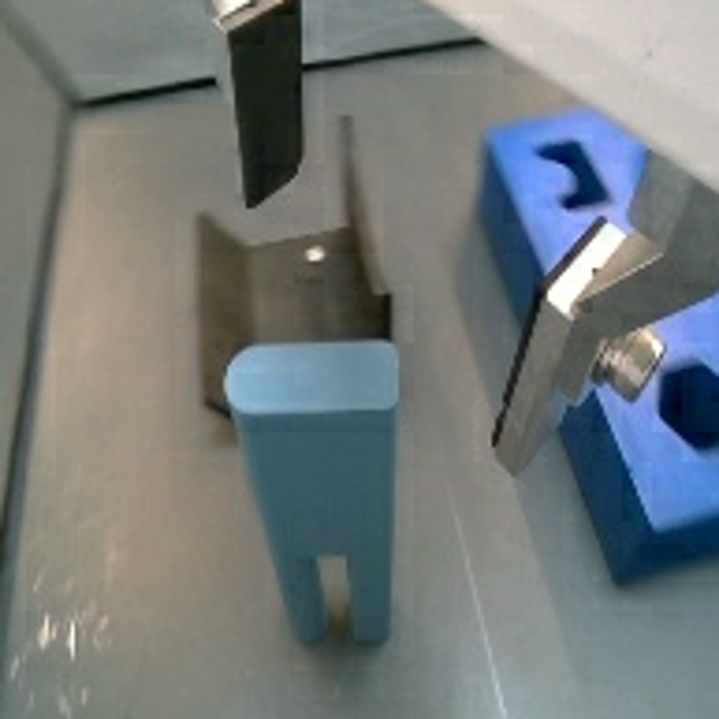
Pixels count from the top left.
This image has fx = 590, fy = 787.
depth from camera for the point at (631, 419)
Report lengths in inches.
11.3 inches.
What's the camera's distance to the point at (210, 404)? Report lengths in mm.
318 millimetres.
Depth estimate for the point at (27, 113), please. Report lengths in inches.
18.5 inches.
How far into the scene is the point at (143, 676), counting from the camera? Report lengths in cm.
27.9 centimetres.
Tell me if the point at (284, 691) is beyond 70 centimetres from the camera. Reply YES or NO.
NO.
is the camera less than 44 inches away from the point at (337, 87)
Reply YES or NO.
YES.
